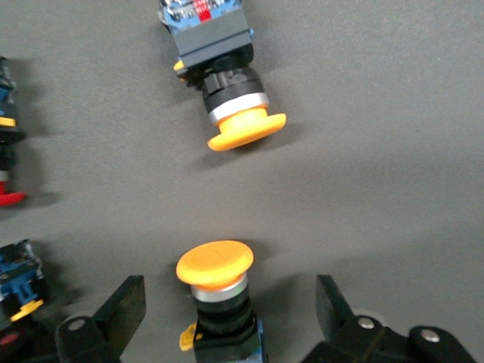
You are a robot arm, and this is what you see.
Q: Grasp planning: width of the yellow-orange cap at 214,265? No need to be exact. Spell it out.
A: four centimetres
Q: i need the depth for the yellow-orange cap at 214,265
No need to be exact. Spell it out.
A: fourteen centimetres
